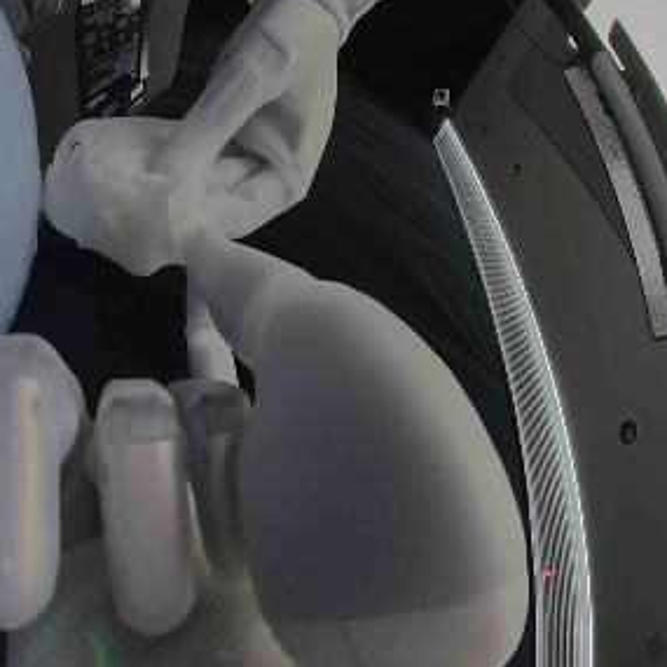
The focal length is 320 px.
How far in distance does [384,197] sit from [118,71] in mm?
1395

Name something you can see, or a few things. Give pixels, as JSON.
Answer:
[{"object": "crumpled white mask", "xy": [106, 209]}]

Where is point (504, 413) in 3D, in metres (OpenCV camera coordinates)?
(0.857, 0.301, 1.452)

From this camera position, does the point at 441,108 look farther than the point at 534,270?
Yes

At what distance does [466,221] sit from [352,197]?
3.758 ft

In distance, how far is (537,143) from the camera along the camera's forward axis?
1.836 m

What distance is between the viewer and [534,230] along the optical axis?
5.658ft

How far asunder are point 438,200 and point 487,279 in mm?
523

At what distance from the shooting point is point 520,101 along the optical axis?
2.026 m

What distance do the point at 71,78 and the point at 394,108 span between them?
265.1 centimetres

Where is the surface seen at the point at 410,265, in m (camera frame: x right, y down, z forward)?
(0.361, -0.251, 1.450)

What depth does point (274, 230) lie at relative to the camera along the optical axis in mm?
1021

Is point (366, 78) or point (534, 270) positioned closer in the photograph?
point (534, 270)

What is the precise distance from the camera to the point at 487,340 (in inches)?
64.01

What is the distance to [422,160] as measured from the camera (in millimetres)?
2176

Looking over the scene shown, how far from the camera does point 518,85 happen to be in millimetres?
2071

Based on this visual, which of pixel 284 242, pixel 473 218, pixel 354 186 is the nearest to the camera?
pixel 284 242

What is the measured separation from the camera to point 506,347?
1.626 metres
